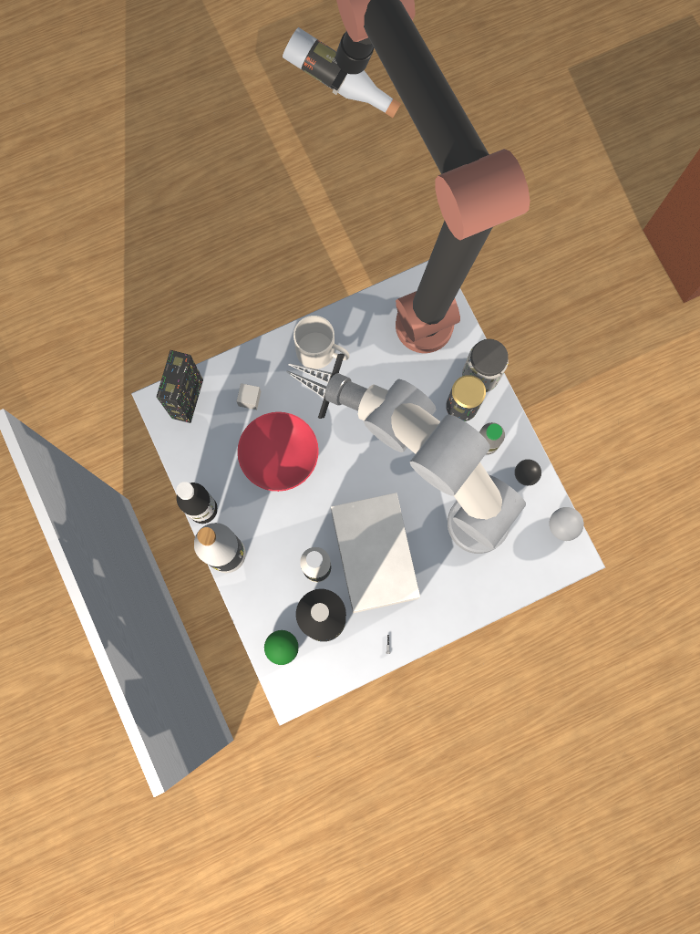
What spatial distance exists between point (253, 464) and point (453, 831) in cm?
134.3

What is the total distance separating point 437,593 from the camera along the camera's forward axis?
1.97 meters

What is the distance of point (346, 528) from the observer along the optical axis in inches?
75.20

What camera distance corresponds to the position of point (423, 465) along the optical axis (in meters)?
1.63

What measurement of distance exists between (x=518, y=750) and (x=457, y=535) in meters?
1.09

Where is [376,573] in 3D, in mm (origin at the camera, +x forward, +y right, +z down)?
(1894, 51, 203)

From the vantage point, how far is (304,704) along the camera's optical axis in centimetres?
192.8

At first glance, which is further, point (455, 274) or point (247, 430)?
point (247, 430)

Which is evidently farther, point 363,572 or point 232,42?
point 232,42

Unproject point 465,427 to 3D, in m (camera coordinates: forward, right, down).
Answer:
(1.632, 0.190, -0.065)

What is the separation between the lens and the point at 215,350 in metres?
3.00

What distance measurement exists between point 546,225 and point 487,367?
1.34m

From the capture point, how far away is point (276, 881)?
272.0cm

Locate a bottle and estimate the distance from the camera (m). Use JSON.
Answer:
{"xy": [329, 69], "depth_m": 1.819}

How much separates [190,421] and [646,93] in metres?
2.04

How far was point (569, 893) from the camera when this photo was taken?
2.72 metres

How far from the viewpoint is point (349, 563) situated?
6.226 ft
